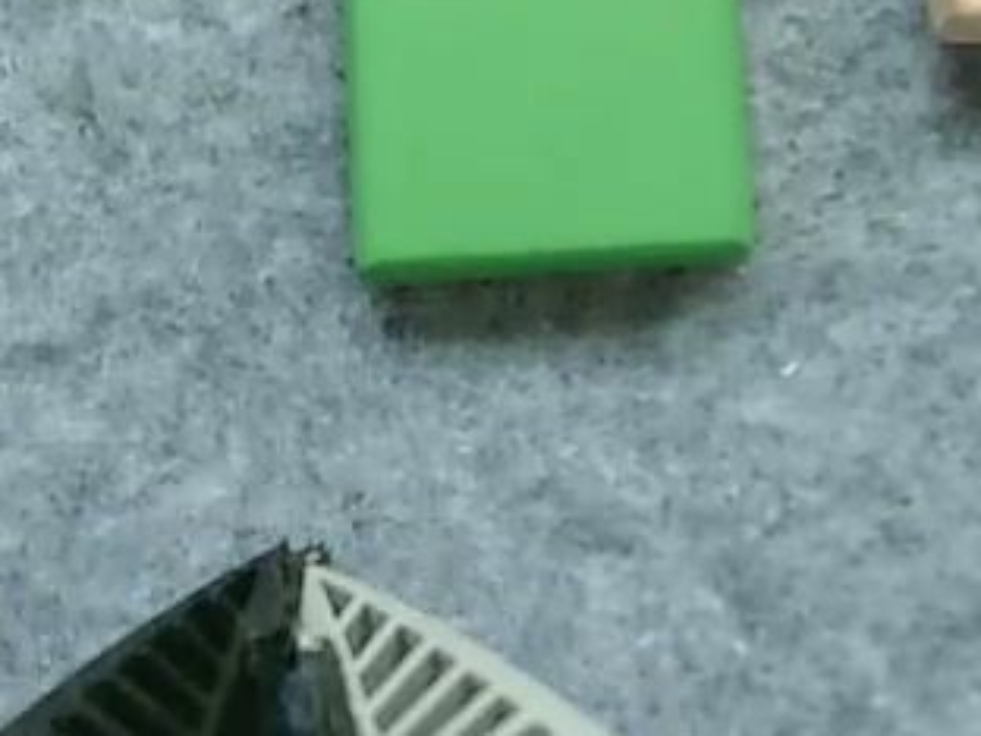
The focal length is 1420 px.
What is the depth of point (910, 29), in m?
0.130
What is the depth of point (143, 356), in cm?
13.8
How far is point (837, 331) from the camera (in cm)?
12.9
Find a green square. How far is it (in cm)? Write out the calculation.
Location: (548, 67)
Opposite edges: (352, 87), (744, 64)
Apparent size = sqrt((744 - 352)^2 + (87 - 64)^2) = 393 px
True size ≈ 3.4 cm
Distance from the camera = focal length * true size / apparent size = 1420 * 3.4 / 393 = 12.3 cm
